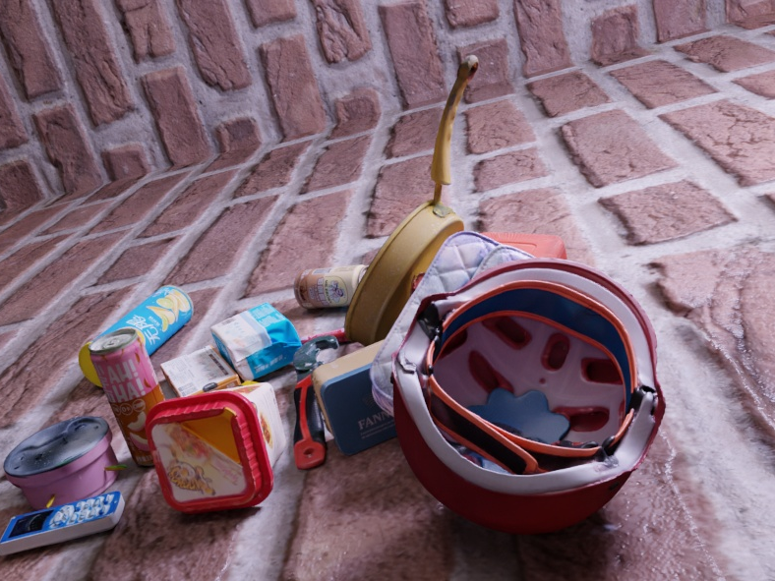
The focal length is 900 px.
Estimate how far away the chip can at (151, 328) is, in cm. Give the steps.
Edge pixels: (83, 374), (189, 296)
Actual size parallel to the image plane ≈ 19.4 cm
Size in pixels = √((189 - 83)² + (374 - 296)²) = 132 px
Distance from the camera = focal length · actual size / size in pixels = 900 · 19.4 / 132 = 132.3 cm
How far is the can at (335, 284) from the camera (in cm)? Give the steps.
Edge pixels: (294, 281), (363, 274)
Actual size parallel to the image plane ≈ 10.1 cm
Size in pixels = √((363 - 294)² + (281 - 274)²) = 69 px
Distance from the camera = focal length · actual size / size in pixels = 900 · 10.1 / 69 = 131.7 cm
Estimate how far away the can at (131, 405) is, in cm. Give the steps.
Edge pixels: (103, 335), (152, 466)
Actual size parallel to the image plane ≈ 15.4 cm
Size in pixels = √((152 - 103)² + (466 - 335)²) = 140 px
Distance from the camera = focal length · actual size / size in pixels = 900 · 15.4 / 140 = 99.0 cm
